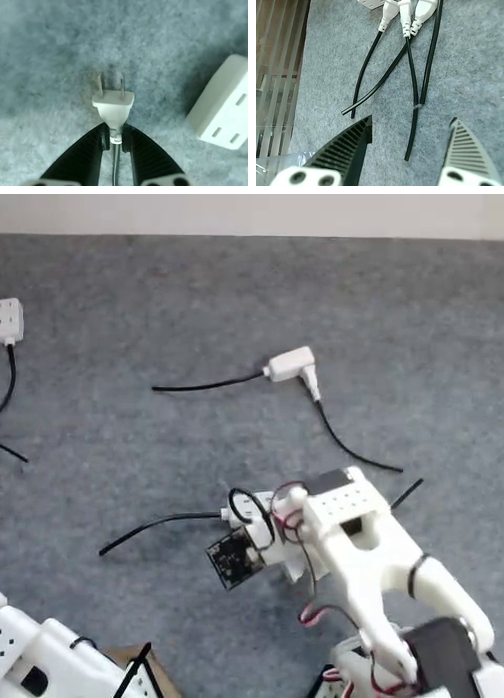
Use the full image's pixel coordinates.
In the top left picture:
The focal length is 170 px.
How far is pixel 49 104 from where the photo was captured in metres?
0.11

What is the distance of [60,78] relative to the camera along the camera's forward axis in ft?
0.35

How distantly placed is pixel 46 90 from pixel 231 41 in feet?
0.36

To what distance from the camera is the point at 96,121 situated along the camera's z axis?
4.54 inches

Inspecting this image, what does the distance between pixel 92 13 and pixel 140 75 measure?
0.137 feet

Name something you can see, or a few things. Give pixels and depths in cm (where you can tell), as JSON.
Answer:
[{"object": "white two-prong plug", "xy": [113, 103], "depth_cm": 10.2}, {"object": "white outlet block", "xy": [221, 104]}]

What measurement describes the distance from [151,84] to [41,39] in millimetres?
66

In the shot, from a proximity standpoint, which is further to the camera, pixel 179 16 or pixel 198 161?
pixel 198 161

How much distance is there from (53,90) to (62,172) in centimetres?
5.1

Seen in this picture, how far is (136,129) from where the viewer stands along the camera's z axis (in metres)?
0.12

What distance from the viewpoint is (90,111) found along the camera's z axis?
114 millimetres

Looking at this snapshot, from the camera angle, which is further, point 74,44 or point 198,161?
point 198,161

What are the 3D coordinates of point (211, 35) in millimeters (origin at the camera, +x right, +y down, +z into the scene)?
(44, -31, 93)

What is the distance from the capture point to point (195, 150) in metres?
0.12

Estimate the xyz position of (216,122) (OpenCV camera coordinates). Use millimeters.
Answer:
(54, 18, 108)

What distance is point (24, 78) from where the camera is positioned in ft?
0.35

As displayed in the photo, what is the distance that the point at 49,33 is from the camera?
0.311 feet

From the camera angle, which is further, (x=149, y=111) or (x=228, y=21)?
(x=149, y=111)
